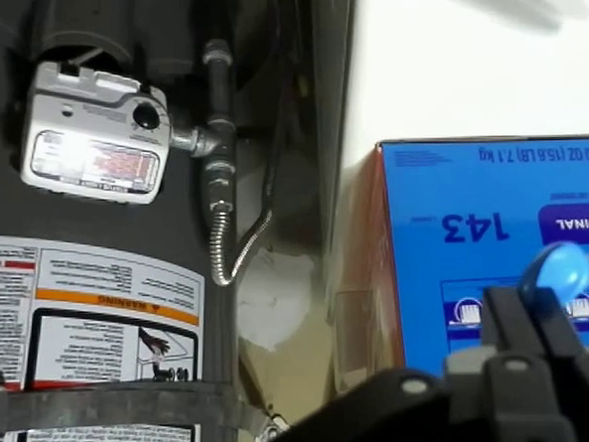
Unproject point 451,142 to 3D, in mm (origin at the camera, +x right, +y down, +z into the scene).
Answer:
(102, -51, 465)

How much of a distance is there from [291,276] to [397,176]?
77.6 centimetres

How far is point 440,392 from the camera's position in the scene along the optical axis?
116 millimetres

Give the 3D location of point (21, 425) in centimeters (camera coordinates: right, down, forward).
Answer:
(-21.9, 16.7, 62.2)

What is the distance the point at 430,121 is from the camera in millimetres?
447

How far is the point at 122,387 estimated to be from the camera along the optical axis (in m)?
0.677

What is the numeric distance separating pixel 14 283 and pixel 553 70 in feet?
1.633

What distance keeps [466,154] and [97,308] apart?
39.3 cm

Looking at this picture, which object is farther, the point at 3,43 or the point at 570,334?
the point at 3,43

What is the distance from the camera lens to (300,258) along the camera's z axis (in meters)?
1.232

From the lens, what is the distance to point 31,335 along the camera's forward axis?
0.661 m

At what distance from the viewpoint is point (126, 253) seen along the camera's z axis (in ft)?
2.391

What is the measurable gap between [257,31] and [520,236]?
0.706 meters

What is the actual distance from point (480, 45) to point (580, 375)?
0.297 metres

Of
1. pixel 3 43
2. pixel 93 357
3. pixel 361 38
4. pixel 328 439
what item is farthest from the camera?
pixel 3 43

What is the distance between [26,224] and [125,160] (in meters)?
0.109

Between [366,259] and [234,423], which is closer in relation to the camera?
[366,259]

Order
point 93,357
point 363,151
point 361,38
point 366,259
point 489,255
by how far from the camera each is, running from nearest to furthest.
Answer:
point 361,38 < point 489,255 < point 363,151 < point 366,259 < point 93,357

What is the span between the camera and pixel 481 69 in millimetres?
403

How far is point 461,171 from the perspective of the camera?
1.483 ft

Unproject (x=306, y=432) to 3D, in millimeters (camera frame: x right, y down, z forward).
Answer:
(2, 31, 107)

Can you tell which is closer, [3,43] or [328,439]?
[328,439]

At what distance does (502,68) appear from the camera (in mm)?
401
